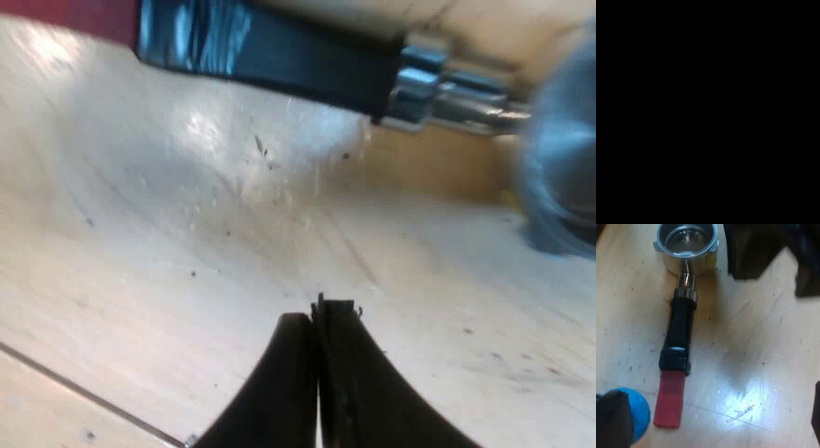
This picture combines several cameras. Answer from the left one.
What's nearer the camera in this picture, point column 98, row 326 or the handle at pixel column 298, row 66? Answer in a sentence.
Of point column 98, row 326 and the handle at pixel column 298, row 66, the camera is closer to the handle at pixel column 298, row 66.
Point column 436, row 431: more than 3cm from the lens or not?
yep
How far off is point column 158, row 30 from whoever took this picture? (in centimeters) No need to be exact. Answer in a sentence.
From where the picture was taken, point column 158, row 30 is about 17cm away.
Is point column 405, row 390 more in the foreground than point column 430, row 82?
yep
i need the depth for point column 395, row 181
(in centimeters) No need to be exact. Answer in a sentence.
From the viewpoint of this photo, point column 395, row 181 is 18cm away.
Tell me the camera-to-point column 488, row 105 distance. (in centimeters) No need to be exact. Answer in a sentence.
Looking through the camera, point column 488, row 105 is about 17cm away.
